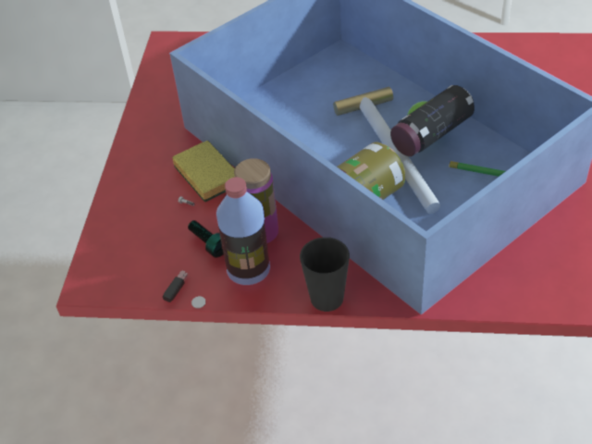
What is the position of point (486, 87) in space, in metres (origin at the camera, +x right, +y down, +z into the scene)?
(0.331, -0.234, 1.539)

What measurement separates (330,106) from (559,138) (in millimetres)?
481

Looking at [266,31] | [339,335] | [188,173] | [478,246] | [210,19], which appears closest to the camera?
[478,246]

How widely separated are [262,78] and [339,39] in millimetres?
202

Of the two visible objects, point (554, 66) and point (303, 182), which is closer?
point (303, 182)

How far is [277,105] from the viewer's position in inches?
65.67

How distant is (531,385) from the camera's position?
82.07 inches

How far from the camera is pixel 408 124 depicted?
1457mm

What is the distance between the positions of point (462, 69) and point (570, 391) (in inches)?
35.61

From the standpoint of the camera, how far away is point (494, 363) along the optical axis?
2.131 metres

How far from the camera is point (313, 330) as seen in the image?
7.317 feet

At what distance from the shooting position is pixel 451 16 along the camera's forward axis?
3.120 metres

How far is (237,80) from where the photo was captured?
1658mm

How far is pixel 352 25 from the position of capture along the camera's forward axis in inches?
68.69

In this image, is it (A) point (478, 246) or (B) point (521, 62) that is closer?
(A) point (478, 246)

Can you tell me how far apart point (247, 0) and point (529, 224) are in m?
2.098

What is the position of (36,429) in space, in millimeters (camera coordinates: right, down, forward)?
(-612, 490, 2084)
